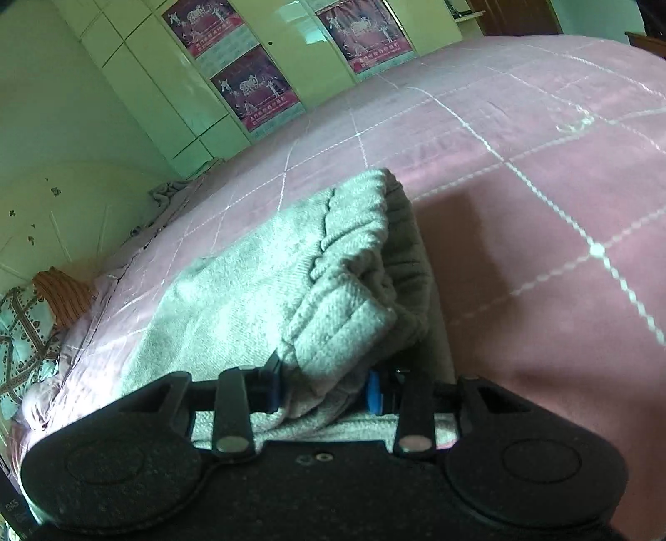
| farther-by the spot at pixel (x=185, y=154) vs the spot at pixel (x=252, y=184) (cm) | 135.7 |
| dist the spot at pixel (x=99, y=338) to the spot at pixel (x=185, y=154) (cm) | 188.8 |
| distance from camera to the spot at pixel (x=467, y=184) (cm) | 25.7 |
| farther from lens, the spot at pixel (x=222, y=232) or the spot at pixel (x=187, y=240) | spot at pixel (x=187, y=240) |
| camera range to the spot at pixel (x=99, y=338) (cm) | 60.8 |
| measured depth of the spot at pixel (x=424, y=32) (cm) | 144.1 |
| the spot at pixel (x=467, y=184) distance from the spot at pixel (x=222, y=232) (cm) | 42.6 |
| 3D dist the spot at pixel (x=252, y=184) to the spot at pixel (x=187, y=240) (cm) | 19.7 |
